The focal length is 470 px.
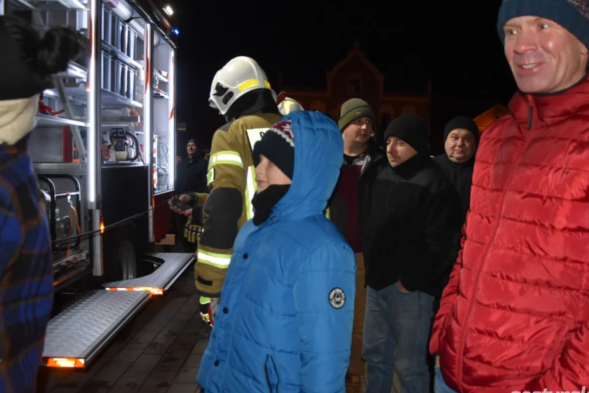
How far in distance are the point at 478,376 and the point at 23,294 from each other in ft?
4.54

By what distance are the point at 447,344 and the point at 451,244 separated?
1.48m

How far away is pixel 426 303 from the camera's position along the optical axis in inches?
118

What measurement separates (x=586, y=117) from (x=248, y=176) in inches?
66.0

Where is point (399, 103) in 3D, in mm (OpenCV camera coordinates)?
(7042, -6251, 31606)

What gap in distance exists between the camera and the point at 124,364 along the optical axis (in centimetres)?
433

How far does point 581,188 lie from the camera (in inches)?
49.9

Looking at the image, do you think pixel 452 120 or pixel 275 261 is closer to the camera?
pixel 275 261

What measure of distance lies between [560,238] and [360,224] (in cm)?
219

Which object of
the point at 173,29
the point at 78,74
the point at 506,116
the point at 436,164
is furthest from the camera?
the point at 173,29

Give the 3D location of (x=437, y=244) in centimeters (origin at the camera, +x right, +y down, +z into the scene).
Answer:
(90, 30, 297)

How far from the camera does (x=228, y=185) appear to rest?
98.3 inches

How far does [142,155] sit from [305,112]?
16.1 ft

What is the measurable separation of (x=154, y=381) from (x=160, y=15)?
179 inches

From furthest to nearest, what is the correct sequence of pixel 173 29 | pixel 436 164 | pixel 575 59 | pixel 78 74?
1. pixel 173 29
2. pixel 78 74
3. pixel 436 164
4. pixel 575 59

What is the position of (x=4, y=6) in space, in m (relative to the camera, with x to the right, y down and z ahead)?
(-1.75, -1.14, 2.82)

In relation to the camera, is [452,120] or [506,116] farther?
[452,120]

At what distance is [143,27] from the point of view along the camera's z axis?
5.89 meters

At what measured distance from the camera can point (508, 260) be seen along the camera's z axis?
1.40 meters

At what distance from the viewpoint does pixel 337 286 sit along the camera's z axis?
160 cm

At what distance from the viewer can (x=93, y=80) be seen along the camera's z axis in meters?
4.21

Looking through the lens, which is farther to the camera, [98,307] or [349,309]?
[98,307]

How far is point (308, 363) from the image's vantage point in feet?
5.09
